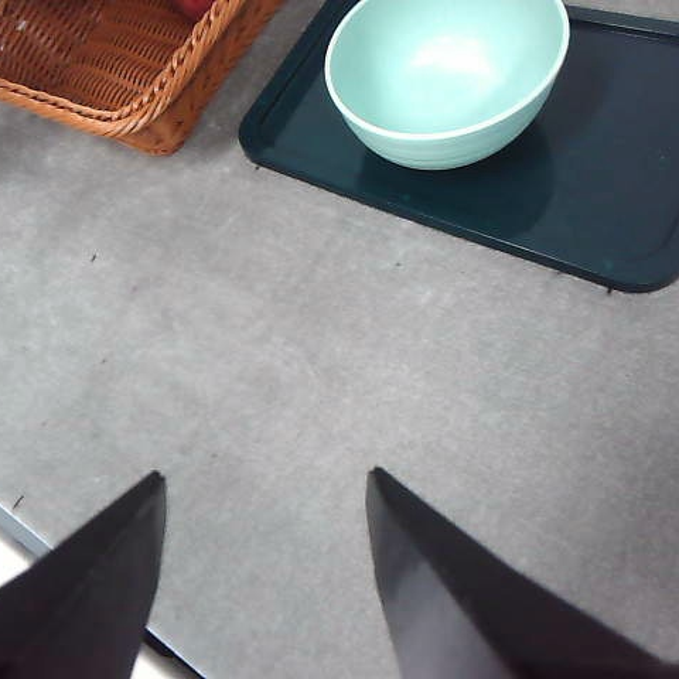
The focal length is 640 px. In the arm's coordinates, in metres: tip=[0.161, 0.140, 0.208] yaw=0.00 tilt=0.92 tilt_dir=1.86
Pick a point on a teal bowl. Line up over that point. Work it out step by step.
Teal bowl: pixel (439, 81)
Going straight down, the gripper lands at: (410, 601)
Gap right in the image ≈ 0.047 m
Gap up in the image ≈ 0.286 m
Image right, in the arm's axes = (cos(yaw), sin(yaw)) = (cos(0.00), sin(0.00)) = (1.000, 0.000)
Image up, in the arm's axes = (-sin(yaw), cos(yaw)) = (0.000, 1.000)
Move = gap right × image right + gap up × image up = 0.047 × (1.000, 0.000) + 0.286 × (0.000, 1.000) = (0.047, 0.286) m
Goal = tip + move = (0.161, 0.140) + (0.047, 0.286) = (0.208, 0.426) m
Length of the move = √(0.047² + 0.286²) = 0.290 m
Lined up to begin with (within 0.02 m)? 0.290 ≥ 0.02, so no
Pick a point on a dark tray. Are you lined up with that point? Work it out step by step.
Dark tray: pixel (593, 197)
Going straight down, the gripper lands at: (410, 601)
Gap right in the image ≈ 0.112 m
Gap up in the image ≈ 0.189 m
Image right, in the arm's axes = (cos(yaw), sin(yaw)) = (cos(0.00), sin(0.00)) = (1.000, 0.000)
Image up, in the arm's axes = (-sin(yaw), cos(yaw)) = (0.000, 1.000)
Move = gap right × image right + gap up × image up = 0.112 × (1.000, 0.000) + 0.189 × (0.000, 1.000) = (0.112, 0.189) m
Goal = tip + move = (0.161, 0.140) + (0.112, 0.189) = (0.273, 0.329) m
Length of the move = √(0.112² + 0.189²) = 0.220 m
Lined up (within 0.02 m)? 0.220 ≥ 0.02, so no
